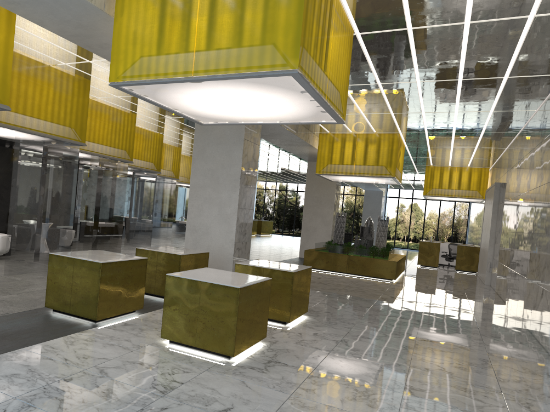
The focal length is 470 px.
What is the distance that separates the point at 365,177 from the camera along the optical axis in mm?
21158

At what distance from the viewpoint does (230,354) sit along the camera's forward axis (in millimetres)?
7031

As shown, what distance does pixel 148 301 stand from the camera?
413 inches

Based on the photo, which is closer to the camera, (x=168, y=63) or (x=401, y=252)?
(x=168, y=63)

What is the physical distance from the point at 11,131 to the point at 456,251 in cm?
2670

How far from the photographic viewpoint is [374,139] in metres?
20.5

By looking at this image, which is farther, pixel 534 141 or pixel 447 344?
pixel 534 141

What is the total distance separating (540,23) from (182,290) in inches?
296

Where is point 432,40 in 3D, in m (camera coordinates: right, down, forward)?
(2.93, -3.19, 10.09)

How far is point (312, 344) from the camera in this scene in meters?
8.80

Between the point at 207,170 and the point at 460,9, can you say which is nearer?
the point at 460,9

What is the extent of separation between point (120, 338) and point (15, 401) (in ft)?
9.22

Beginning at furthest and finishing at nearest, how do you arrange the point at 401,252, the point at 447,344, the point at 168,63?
the point at 401,252 > the point at 447,344 > the point at 168,63

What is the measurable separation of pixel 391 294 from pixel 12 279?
1192 centimetres

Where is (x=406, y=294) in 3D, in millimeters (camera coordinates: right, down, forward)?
(4212, 2973, 17164)

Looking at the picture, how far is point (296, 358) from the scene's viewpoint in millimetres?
7836

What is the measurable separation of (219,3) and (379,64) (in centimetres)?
584

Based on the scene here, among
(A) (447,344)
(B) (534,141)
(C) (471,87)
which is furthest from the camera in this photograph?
(B) (534,141)

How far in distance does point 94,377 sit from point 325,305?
827 centimetres

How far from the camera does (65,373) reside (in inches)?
216

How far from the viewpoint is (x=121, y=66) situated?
7145mm

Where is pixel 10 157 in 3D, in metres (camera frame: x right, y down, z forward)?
(-8.78, -1.67, 14.28)

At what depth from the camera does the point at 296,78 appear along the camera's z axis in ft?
21.5
